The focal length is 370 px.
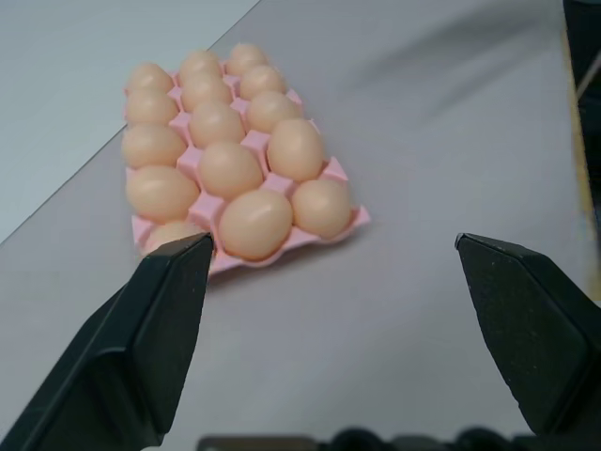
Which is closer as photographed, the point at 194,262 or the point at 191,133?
the point at 194,262

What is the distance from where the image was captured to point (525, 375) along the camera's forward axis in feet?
0.242

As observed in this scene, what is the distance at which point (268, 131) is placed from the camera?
267 mm

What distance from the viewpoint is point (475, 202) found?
261 mm

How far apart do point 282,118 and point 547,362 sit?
0.764 feet

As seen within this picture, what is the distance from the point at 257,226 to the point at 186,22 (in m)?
0.406

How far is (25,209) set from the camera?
0.902ft

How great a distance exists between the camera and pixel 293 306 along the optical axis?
0.215 m

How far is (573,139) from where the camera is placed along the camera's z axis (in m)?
0.302

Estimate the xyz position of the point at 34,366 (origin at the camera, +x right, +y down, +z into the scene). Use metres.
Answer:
(-0.147, 0.077, 0.200)

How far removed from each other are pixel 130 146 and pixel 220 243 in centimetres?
10.0

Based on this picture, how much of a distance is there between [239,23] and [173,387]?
1.626 ft

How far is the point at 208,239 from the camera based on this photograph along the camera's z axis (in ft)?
0.314

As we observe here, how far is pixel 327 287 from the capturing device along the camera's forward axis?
0.222 meters

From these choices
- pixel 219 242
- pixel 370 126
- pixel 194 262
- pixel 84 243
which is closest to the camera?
pixel 194 262

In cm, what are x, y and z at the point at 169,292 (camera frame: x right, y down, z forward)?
(-2.5, 1.2, 7.1)

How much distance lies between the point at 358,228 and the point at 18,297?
8.71 inches

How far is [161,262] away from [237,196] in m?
0.162

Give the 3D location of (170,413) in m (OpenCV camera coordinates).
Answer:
(-0.026, 0.037, 0.072)

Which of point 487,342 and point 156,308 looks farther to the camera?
point 487,342

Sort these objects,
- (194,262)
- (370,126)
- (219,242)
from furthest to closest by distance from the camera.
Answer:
1. (370,126)
2. (219,242)
3. (194,262)

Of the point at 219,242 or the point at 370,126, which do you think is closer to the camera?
the point at 219,242

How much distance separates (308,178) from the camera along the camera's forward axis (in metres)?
0.245
